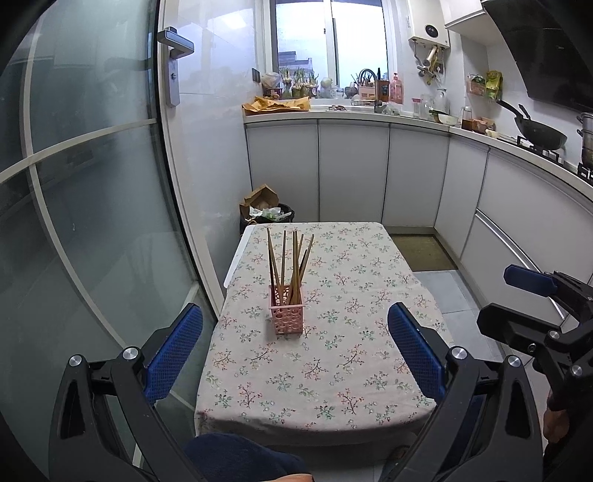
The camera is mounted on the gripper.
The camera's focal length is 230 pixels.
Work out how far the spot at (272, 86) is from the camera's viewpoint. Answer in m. about 1.428 m
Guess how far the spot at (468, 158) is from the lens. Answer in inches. about 34.9 in
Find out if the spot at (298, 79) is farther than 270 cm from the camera no
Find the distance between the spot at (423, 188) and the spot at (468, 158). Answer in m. about 0.380 m
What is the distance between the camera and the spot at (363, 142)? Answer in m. about 1.137 m
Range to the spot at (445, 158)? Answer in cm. about 110.8 cm
